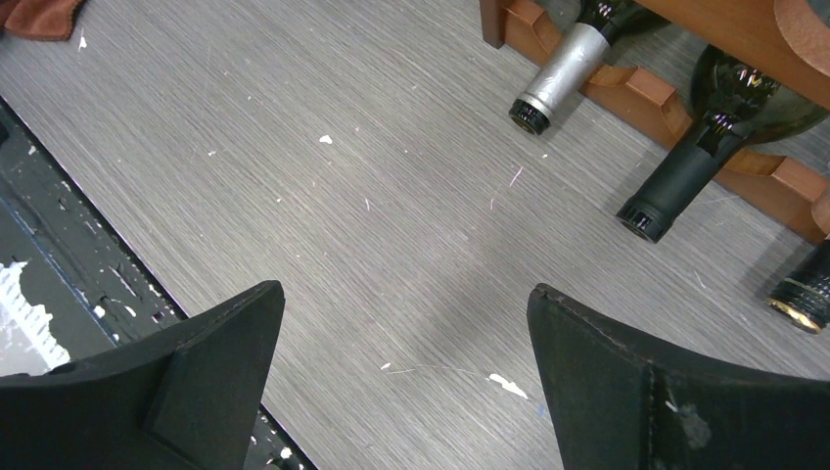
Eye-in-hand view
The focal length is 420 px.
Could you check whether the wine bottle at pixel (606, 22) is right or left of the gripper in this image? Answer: right
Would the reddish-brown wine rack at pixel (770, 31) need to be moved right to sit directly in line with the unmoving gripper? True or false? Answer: false
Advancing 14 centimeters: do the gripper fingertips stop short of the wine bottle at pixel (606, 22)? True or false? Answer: true
